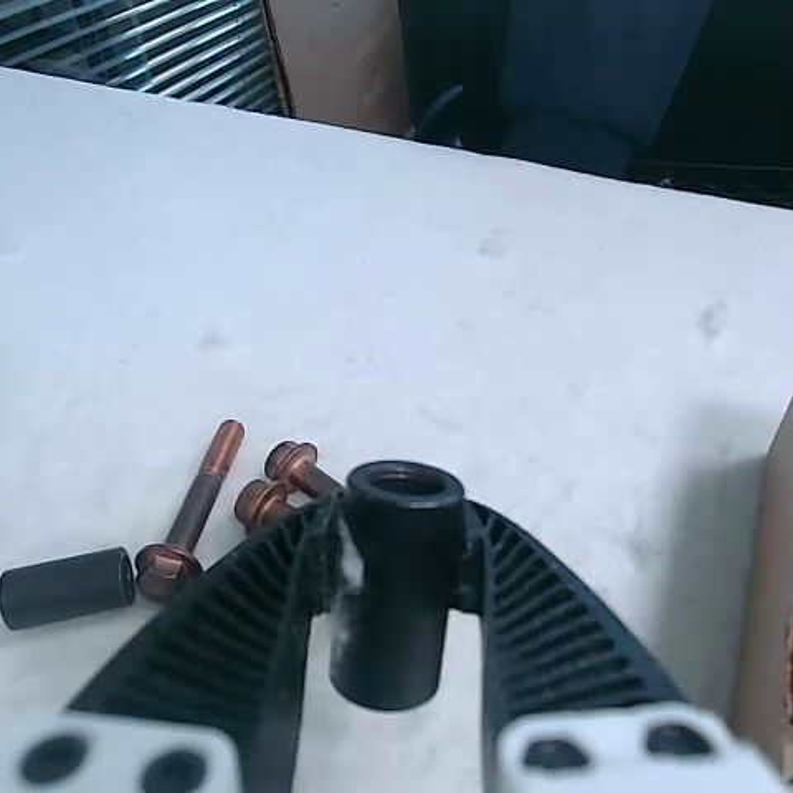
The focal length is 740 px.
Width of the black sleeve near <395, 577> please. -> 20 mm
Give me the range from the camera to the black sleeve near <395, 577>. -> 124 mm
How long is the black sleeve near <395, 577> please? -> 44 mm
